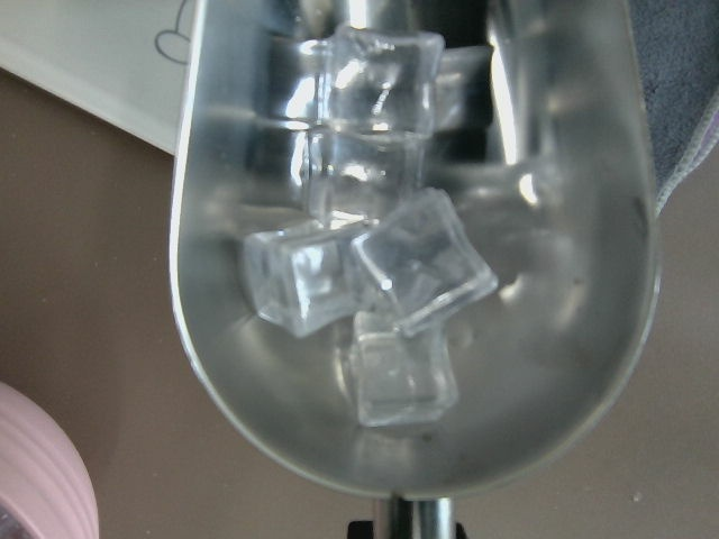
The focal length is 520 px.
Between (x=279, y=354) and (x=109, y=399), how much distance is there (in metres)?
0.17

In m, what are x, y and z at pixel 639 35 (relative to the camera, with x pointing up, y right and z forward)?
(0.108, 0.129, 0.239)

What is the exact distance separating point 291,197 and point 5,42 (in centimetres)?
15.4

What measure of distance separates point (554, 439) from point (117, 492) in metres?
0.27

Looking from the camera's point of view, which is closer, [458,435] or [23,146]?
[458,435]

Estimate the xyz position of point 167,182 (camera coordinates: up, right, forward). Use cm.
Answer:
(4.2, -9.4, 25.2)

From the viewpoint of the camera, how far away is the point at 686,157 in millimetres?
255

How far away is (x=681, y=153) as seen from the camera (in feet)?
0.83

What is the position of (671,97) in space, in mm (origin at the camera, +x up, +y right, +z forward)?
(82, 148, 247)

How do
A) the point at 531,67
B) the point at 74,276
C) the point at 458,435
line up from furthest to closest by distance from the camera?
the point at 74,276
the point at 531,67
the point at 458,435

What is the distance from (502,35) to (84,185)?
20.1cm

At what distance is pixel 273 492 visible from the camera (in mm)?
312

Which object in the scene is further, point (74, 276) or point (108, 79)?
point (74, 276)

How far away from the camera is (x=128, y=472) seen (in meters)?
0.30

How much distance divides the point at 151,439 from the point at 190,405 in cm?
3.2

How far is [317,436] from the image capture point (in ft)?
0.48

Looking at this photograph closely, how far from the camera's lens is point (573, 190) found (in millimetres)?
197

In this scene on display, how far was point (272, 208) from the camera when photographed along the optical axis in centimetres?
19.1

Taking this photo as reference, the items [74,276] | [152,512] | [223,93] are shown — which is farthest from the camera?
[152,512]

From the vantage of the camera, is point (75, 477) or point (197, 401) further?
point (197, 401)

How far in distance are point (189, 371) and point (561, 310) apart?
0.647 ft

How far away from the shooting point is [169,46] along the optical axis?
0.23 metres

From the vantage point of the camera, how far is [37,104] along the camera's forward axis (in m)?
0.24
